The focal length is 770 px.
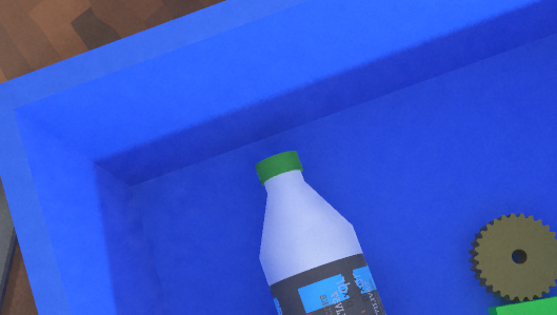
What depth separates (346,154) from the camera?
1.812ft

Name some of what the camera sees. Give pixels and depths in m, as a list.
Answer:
- bottle (329,300): 0.469 m
- gear (530,252): 0.510 m

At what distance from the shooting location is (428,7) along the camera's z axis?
1.353 feet

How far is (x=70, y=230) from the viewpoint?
366 millimetres

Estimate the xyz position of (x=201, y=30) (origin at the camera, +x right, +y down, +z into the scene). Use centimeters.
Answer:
(-3.5, -5.7, 34.7)

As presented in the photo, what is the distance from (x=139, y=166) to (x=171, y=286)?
0.296ft

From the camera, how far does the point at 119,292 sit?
0.418 metres

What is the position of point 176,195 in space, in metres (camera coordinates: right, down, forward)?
(-0.074, 0.027, 0.554)

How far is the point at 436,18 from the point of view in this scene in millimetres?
434

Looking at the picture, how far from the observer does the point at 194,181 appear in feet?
1.820

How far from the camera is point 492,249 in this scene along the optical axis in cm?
51.2

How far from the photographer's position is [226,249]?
0.544m
